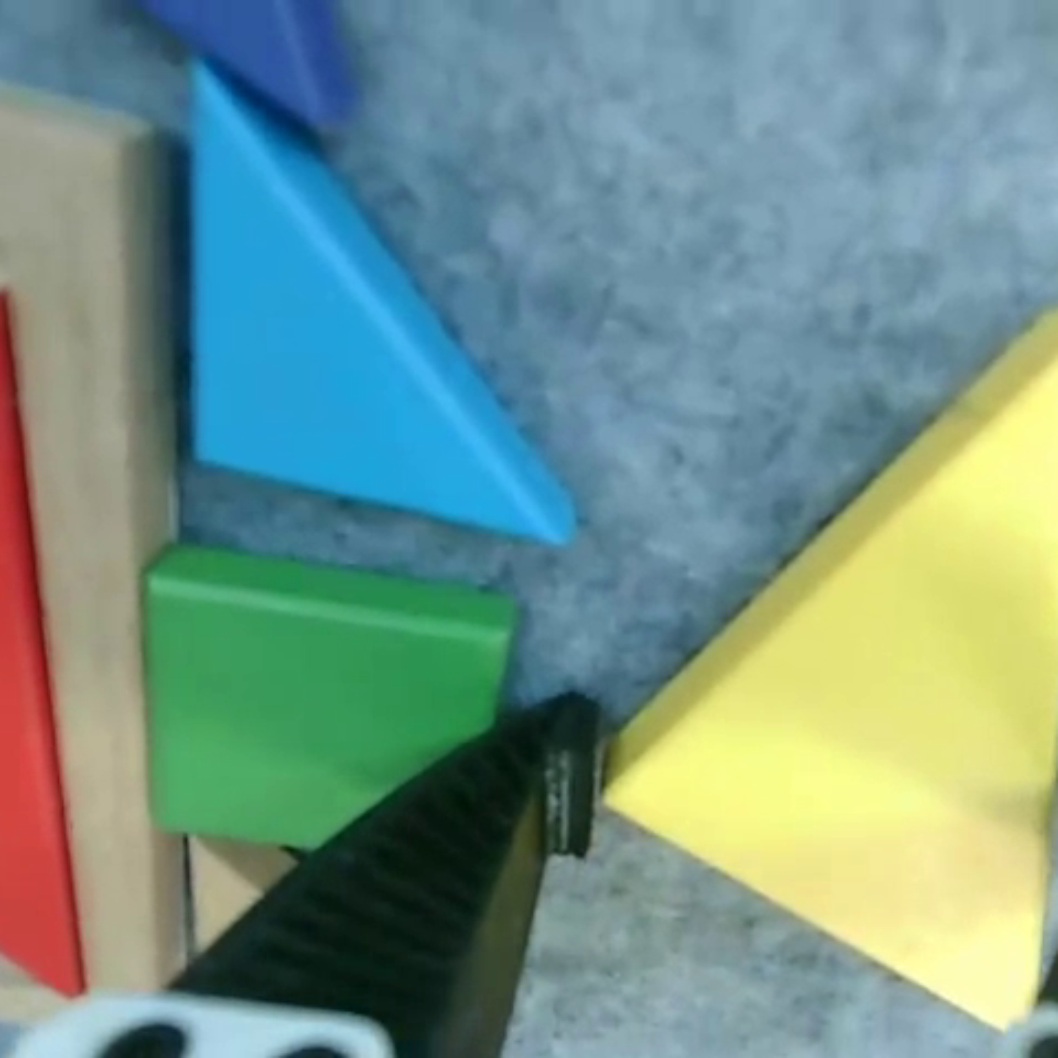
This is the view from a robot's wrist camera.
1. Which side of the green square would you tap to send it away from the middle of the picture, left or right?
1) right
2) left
1) right
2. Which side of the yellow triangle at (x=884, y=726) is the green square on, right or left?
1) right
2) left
2) left
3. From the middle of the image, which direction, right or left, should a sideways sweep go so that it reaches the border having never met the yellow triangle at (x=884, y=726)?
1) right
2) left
2) left
